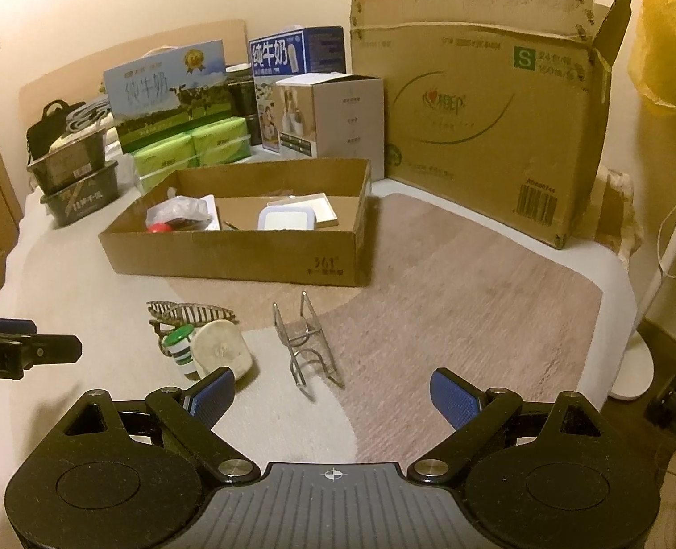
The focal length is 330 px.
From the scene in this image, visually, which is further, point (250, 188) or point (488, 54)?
point (250, 188)

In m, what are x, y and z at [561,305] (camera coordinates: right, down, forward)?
(0.237, 0.030, 0.295)

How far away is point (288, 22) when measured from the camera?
4.302ft

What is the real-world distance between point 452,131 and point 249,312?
0.360 metres

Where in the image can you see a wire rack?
(305, 344)

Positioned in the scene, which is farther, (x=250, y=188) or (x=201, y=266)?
(x=250, y=188)

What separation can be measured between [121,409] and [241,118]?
723 mm

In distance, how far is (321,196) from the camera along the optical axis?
0.489 meters

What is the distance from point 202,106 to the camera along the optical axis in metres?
0.633

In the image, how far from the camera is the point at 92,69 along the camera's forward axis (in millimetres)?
1075

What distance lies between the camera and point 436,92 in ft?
1.335

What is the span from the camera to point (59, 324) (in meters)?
0.312

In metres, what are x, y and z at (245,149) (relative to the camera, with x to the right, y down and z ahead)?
(-0.206, -0.283, 0.696)

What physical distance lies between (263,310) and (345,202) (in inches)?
9.16

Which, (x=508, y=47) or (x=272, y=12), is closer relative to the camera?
(x=508, y=47)

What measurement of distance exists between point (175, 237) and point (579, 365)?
0.422 m

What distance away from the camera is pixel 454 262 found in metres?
0.367

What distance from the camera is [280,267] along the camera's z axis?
33.6 cm
